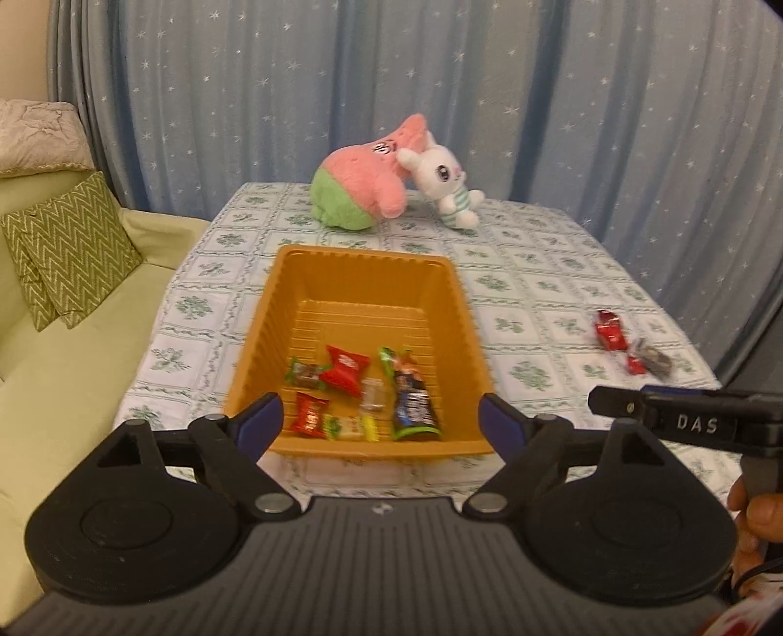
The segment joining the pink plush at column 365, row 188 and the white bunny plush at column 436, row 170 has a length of 0.130 meters.
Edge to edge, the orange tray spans 0.210 meters.
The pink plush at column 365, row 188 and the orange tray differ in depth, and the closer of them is the orange tray.
